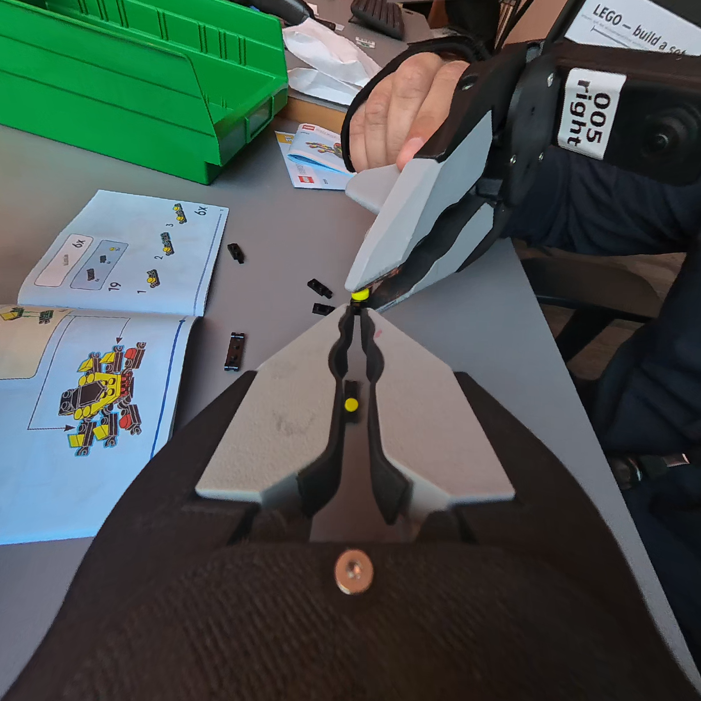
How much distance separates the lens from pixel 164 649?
0.044 meters

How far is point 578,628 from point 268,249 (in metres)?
0.286

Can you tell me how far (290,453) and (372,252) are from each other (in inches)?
3.82

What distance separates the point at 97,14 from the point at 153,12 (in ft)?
0.236

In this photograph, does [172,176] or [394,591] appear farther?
[172,176]

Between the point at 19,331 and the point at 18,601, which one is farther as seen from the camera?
the point at 19,331

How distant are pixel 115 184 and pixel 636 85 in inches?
14.43

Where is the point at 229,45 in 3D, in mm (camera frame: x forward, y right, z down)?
(379, -141, -357)

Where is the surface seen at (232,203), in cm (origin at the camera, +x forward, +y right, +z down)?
(30.9, -11.1, -13.8)

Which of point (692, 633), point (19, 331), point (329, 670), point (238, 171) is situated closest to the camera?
point (329, 670)

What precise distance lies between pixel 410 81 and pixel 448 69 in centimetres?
2.0

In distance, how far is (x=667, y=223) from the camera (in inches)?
12.41

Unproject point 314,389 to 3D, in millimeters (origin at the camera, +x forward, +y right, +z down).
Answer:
(90, -10, 10)

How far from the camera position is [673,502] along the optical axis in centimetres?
25.7

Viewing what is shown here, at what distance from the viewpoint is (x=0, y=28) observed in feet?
0.779

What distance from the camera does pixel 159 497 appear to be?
65 mm

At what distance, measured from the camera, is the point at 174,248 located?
0.838 ft

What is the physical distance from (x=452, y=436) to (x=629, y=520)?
210 mm

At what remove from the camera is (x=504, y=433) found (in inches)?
3.02

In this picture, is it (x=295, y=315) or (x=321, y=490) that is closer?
(x=321, y=490)

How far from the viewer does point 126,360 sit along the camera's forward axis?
0.177 m

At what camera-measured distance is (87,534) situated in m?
0.145

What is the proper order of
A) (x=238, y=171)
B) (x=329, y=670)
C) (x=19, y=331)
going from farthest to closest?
(x=238, y=171) → (x=19, y=331) → (x=329, y=670)
